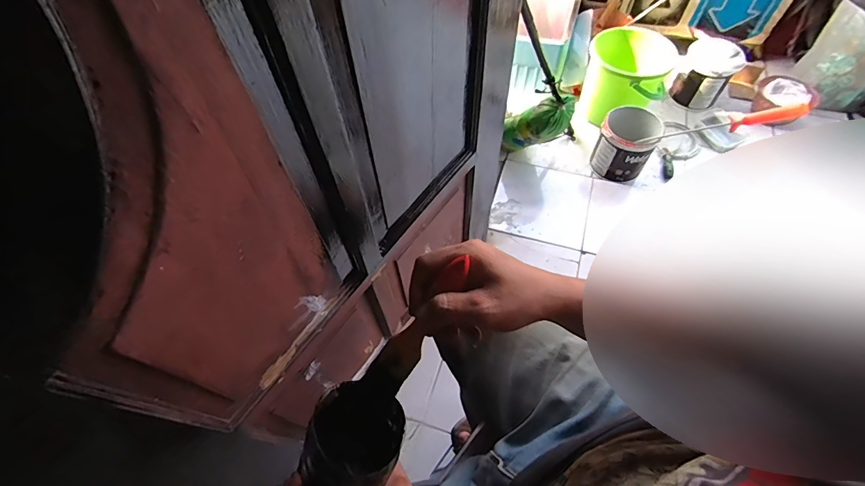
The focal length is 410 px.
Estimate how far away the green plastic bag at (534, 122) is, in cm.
122.7
